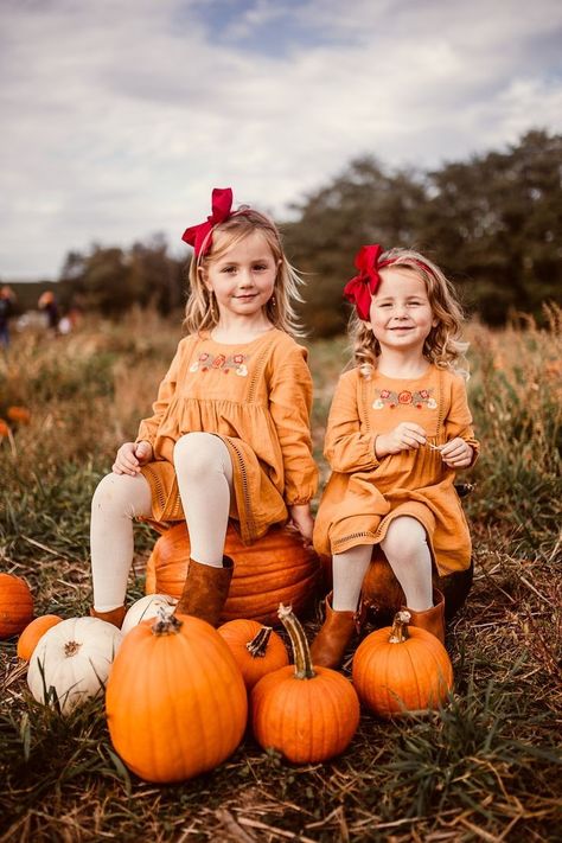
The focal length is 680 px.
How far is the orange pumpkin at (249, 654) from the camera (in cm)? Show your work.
Edges: (225, 623), (256, 683)
Physical span ≈ 21.5 cm
Span in the image = √((256 − 225)² + (683 − 623)²) = 68 px
Depth = focal length × physical span / span in the image = 680 × 21.5 / 68 = 215.0 cm
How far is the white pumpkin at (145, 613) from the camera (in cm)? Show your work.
Edges: (122, 624), (177, 600)
Physical span ≈ 20.9 cm
Span in the image = √((177 − 122)² + (624 − 600)²) = 60 px
Depth = focal length × physical span / span in the image = 680 × 20.9 / 60 = 236.9 cm
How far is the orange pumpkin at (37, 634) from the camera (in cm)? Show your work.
Edges: (54, 614), (18, 660)
Physical span ≈ 21.0 cm
Span in the image = √((54 − 18)² + (660 − 614)²) = 58 px
Depth = focal length × physical span / span in the image = 680 × 21.0 / 58 = 246.2 cm
